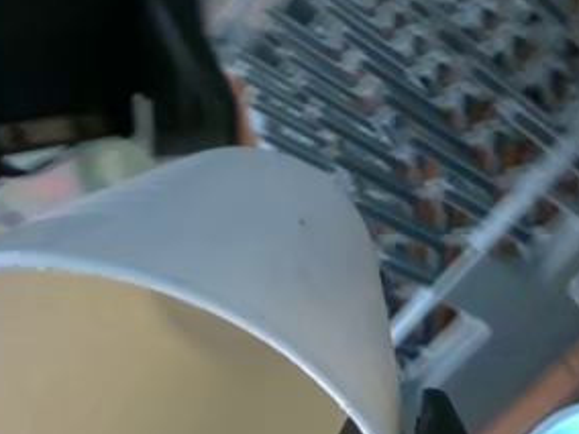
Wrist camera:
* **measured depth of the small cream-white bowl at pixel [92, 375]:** 5.4 in
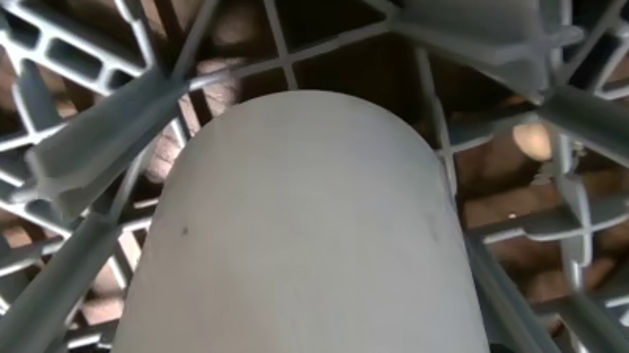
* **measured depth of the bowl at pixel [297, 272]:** 2.8 in
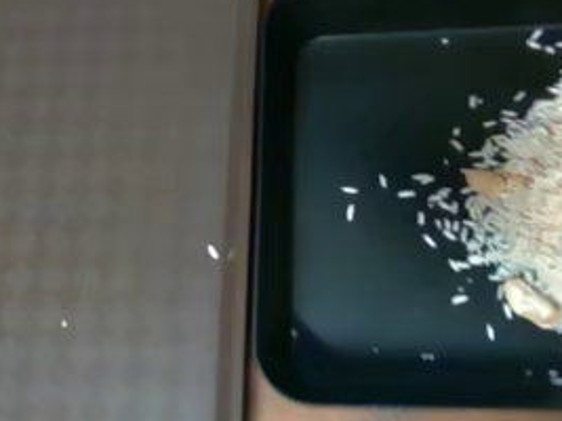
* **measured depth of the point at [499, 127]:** 12.4 in
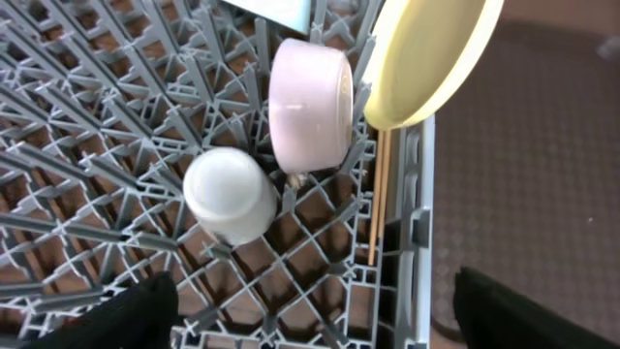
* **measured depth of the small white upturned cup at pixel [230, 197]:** 8.7 in
